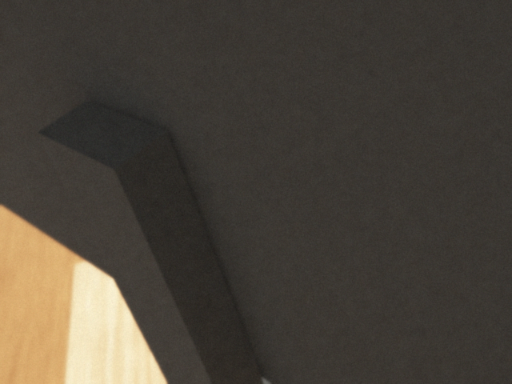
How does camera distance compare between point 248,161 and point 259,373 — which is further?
point 259,373

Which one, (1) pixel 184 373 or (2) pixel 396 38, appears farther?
(1) pixel 184 373

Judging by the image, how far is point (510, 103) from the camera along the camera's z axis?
0.468 feet

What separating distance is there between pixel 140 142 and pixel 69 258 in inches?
61.05

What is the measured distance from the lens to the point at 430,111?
0.524 feet

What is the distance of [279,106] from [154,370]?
1.267 feet

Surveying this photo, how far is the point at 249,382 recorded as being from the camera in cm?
33.7

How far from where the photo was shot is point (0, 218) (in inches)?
76.97

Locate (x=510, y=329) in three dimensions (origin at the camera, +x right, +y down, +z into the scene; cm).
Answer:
(6.7, 3.6, 18.6)

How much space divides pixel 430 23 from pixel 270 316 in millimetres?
175

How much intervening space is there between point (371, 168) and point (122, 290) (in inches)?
7.10

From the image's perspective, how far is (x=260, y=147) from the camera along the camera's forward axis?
0.220m

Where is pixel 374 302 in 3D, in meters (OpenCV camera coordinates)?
(0.038, 0.036, 0.227)

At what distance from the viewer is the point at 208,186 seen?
0.263 m

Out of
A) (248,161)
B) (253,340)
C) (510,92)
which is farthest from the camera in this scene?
(253,340)

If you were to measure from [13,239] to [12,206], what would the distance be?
1.434m

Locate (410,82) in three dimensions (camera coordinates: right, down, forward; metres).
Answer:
(0.035, -0.025, 0.158)

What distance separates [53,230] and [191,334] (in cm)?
20.2

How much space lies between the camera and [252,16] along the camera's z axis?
184 mm

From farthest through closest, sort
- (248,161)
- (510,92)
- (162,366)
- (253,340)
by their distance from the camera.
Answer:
(162,366) > (253,340) > (248,161) > (510,92)

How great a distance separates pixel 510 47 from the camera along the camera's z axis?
0.442 feet

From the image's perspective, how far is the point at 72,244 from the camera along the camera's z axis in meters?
0.452

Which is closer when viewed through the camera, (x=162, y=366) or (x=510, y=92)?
(x=510, y=92)
